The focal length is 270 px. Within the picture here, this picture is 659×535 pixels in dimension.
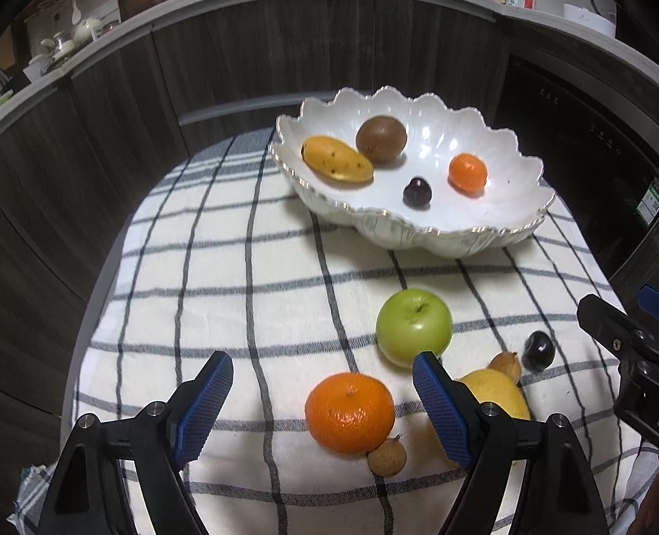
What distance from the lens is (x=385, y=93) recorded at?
31.5cm

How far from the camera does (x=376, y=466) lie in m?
0.115

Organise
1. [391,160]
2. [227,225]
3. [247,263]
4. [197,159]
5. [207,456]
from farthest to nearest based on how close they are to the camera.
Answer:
[197,159] → [391,160] → [227,225] → [247,263] → [207,456]

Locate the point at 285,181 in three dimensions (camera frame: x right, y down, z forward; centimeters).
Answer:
(-4.9, -9.8, 29.4)

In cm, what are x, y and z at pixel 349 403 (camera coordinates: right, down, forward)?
(1.0, 6.6, 12.0)

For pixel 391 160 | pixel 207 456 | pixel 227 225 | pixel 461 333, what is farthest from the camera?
pixel 391 160

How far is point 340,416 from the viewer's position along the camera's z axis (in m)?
0.116

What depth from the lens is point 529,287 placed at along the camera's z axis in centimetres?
20.2

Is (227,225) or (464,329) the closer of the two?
(464,329)

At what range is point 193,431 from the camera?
6.5 centimetres

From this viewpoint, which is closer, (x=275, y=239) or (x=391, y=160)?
(x=275, y=239)

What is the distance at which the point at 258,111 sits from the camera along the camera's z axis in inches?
26.62

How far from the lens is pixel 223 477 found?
11.9 cm

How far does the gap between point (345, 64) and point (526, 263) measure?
0.676 metres

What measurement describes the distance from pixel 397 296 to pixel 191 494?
18.6cm

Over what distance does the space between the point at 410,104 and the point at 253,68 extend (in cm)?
51.6

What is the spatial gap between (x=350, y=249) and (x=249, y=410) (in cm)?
15.0

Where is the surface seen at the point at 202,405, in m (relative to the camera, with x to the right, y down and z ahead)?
(-0.042, 0.046, 0.075)

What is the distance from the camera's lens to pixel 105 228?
75.2 cm

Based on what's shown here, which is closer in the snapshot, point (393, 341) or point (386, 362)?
point (393, 341)

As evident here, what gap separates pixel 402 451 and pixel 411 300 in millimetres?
88

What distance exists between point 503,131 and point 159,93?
2.800 feet

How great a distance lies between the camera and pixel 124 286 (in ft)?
0.687
